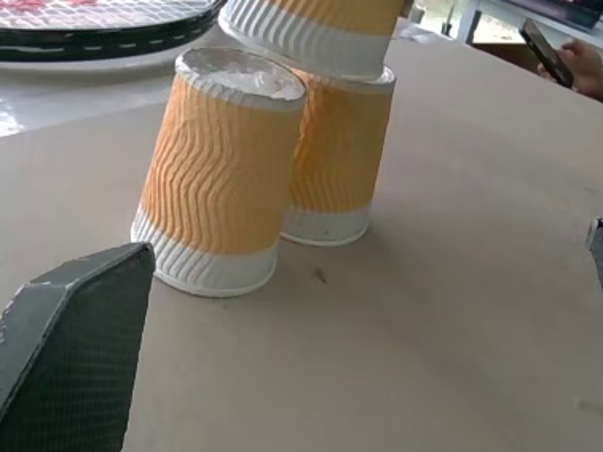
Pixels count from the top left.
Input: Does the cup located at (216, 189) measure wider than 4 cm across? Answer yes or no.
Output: yes
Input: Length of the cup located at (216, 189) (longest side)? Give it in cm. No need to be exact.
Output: 10 cm
